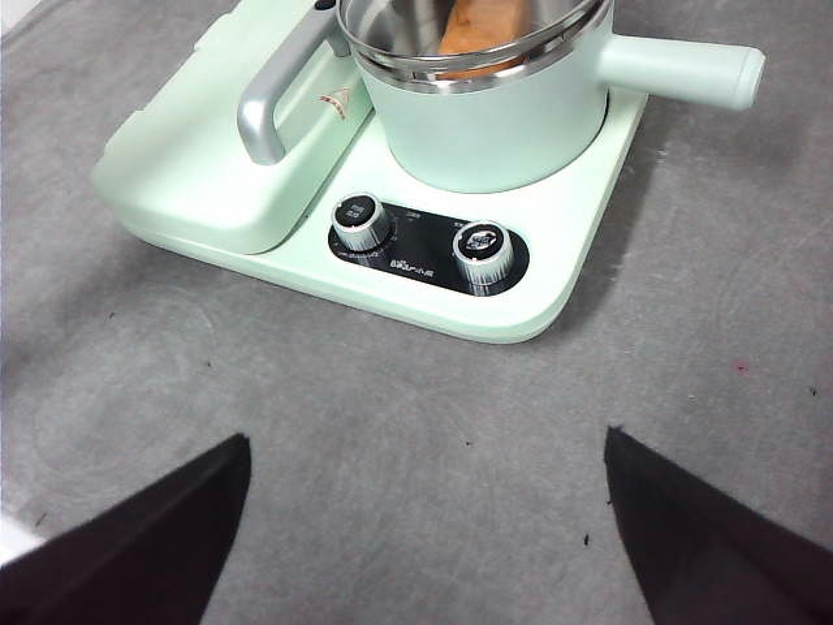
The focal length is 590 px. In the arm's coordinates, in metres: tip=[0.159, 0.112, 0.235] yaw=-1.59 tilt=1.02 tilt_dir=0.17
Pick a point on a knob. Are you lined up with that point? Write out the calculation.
Knob: at (484, 257)
Going straight down, the gripper lands at: (548, 615)
Offset right in the image ~ -0.008 m
Offset up in the image ~ 0.169 m
Image right, in the arm's axes = (cos(yaw), sin(yaw)) = (cos(-1.59), sin(-1.59)) = (-0.019, -1.000)
Image up, in the arm's axes = (-sin(yaw), cos(yaw)) = (1.000, -0.019)
Move = offset right * image right + offset up * image up = -0.008 * (-0.019, -1.000) + 0.169 * (1.000, -0.019) = (0.169, 0.005) m
Goal = tip + move = (0.159, 0.112) + (0.169, 0.005) = (0.328, 0.117) m
Distance to move = sqrt(0.169**2 + 0.005**2) = 0.169 m
Lined up (within 0.02 m)? 0.169 >= 0.02, so no
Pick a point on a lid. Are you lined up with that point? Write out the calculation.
Lid: at (404, 39)
Going straight down, the gripper lands at: (548, 615)
Offset right in the image ~ -0.042 m
Offset up in the image ~ 0.310 m
Image right, in the arm's axes = (cos(yaw), sin(yaw)) = (cos(-1.59), sin(-1.59)) = (-0.019, -1.000)
Image up, in the arm's axes = (-sin(yaw), cos(yaw)) = (1.000, -0.019)
Move = offset right * image right + offset up * image up = -0.042 * (-0.019, -1.000) + 0.310 * (1.000, -0.019) = (0.311, 0.036) m
Goal = tip + move = (0.159, 0.112) + (0.311, 0.036) = (0.470, 0.148) m
Distance to move = sqrt(0.311**2 + 0.036**2) = 0.313 m
Lined up (within 0.02 m)? 0.313 >= 0.02, so no
